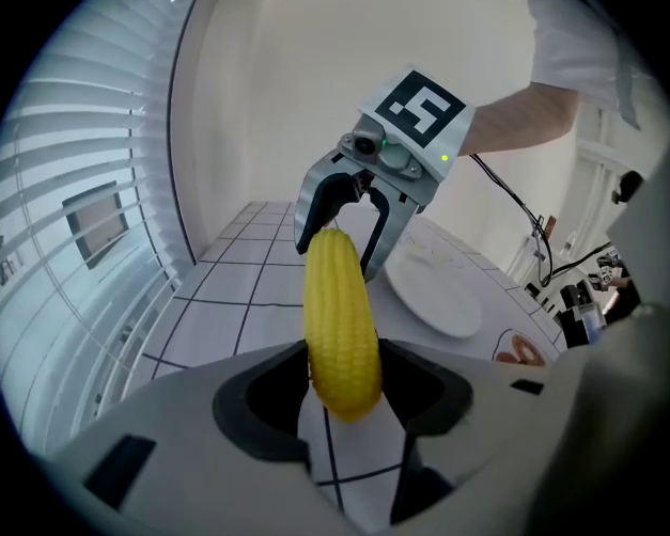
The distance between the lens and the cob seen at 340,319 is 0.092 metres.
The distance between the lens and the white plate seen at 433,292 is 0.193 metres.
The distance between the lens and the spot at pixel 206,170 is 0.188 metres.
The distance between the lens and the spot at pixel 433,326 is 0.131 metres.
